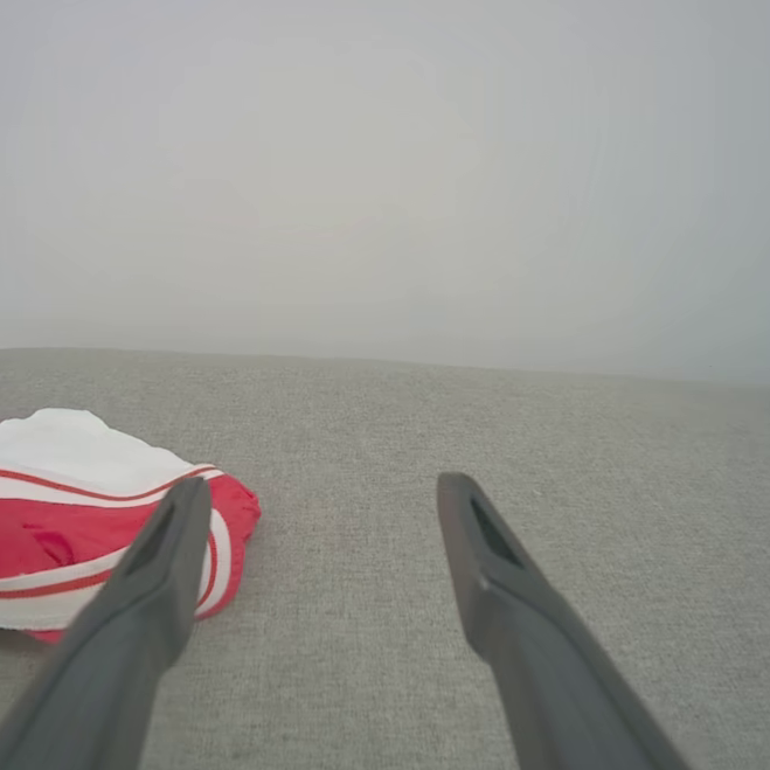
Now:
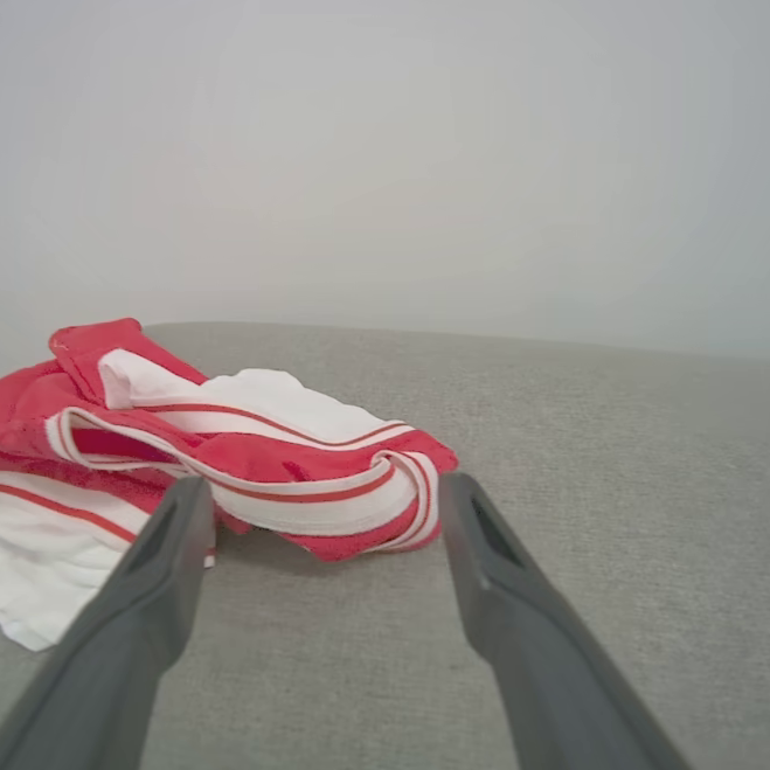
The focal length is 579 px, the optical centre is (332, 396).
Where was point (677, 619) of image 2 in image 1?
[473, 669]
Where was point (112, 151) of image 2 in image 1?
out of view
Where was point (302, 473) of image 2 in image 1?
[66, 546]
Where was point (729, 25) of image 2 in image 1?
[540, 53]
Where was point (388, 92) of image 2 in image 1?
[211, 105]
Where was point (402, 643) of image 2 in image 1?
[181, 734]
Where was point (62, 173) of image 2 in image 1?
out of view
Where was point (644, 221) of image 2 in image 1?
[473, 240]
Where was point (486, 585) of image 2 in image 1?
on the gripper
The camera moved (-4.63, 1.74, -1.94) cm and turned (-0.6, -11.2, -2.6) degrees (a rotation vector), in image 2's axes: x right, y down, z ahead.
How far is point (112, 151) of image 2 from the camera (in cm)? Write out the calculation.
Match in image 1: out of view, so can't triangulate
Estimated depth ≈ 57.9 cm
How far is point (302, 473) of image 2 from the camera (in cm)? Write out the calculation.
Match in image 1: (66, 546)
Lens distortion: small
Without the rotation = (66, 546) rotated by (0.6, 11.2, 2.6) degrees = (188, 521)
Parallax in x = 188 − 302 = -114 px
Pixels from centre = 188 − 332 = -144 px
Depth = (focal length × move right − pixels from centre × move ahead) / parallax = (579 × (-4.63) − (-144) × (-1.94)) / (-114) = (-2680.77 − 279.36) / (-114) = -2960.13 / (-114) = 26.0 cm
